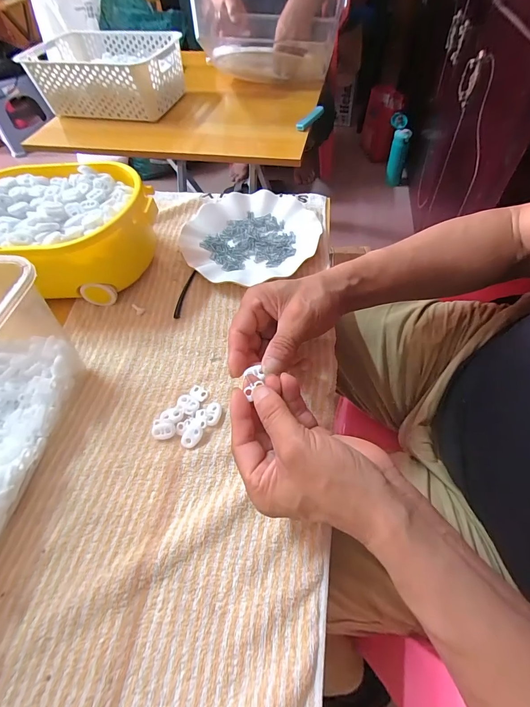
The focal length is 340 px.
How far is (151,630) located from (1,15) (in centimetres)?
279.8

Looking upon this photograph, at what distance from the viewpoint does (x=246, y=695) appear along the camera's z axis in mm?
249

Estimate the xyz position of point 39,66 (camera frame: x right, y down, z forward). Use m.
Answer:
(-0.457, -0.590, 0.637)

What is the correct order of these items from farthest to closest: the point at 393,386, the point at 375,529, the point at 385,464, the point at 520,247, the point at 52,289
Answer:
the point at 393,386
the point at 52,289
the point at 520,247
the point at 385,464
the point at 375,529

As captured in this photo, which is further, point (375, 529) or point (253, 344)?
point (253, 344)

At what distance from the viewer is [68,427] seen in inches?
14.07

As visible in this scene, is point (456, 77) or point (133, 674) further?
point (456, 77)

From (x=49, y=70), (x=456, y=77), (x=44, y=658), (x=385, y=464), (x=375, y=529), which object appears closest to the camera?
(x=375, y=529)

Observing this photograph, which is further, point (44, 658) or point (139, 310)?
point (139, 310)

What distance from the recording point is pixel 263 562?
0.928 ft

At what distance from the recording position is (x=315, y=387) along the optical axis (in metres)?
0.346

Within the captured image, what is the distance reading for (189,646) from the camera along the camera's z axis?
0.871 ft

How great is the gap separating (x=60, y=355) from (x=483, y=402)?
1.365ft

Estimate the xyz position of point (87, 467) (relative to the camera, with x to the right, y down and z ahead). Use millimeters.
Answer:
(-160, 99, 332)

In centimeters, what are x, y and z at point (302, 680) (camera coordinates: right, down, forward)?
(2.7, 20.9, 24.8)

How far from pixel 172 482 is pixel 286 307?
184mm

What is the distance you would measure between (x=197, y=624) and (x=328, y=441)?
16.6 centimetres

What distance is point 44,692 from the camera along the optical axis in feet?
0.864

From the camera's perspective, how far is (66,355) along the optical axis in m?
0.340

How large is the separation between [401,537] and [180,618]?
175 mm

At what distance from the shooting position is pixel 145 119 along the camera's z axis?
692mm

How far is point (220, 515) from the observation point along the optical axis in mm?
296

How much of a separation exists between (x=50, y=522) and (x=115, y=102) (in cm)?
77.8
